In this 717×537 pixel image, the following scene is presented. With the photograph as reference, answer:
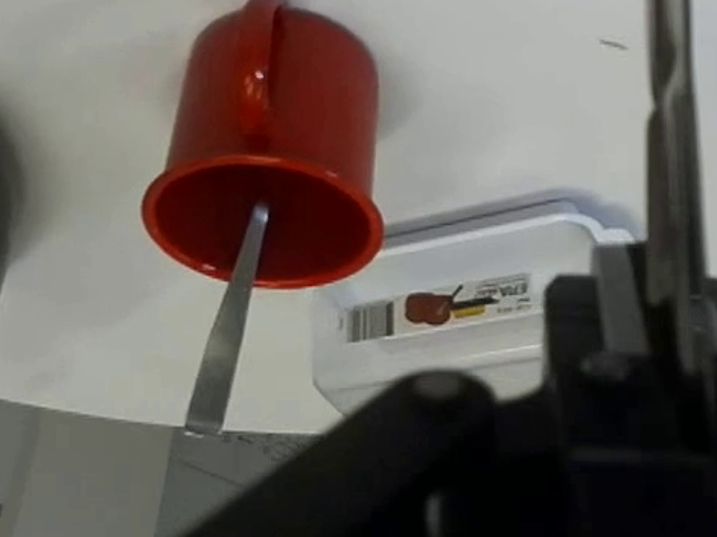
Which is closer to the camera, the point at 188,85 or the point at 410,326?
the point at 188,85

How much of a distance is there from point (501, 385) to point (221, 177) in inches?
6.82

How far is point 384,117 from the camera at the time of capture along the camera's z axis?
18.93 inches

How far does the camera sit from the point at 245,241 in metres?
0.45

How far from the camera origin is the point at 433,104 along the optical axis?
1.543 feet

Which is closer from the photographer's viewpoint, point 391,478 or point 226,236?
point 391,478

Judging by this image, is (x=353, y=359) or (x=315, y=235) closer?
(x=315, y=235)

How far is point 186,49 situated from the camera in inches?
17.84

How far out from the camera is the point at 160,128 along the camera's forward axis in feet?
1.63

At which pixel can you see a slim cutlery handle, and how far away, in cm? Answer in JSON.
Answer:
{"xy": [230, 330], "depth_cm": 45.5}

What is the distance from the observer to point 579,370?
13.1 cm

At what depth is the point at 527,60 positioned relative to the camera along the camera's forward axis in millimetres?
444

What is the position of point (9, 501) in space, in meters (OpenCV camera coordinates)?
(-0.411, 0.274, 1.373)

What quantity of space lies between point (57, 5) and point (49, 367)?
1.096 feet

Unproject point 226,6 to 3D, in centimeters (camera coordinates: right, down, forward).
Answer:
(-5.1, -10.2, 43.0)

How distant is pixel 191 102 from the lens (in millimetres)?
419

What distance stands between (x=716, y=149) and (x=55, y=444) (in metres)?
1.05

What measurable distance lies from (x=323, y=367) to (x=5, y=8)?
220mm
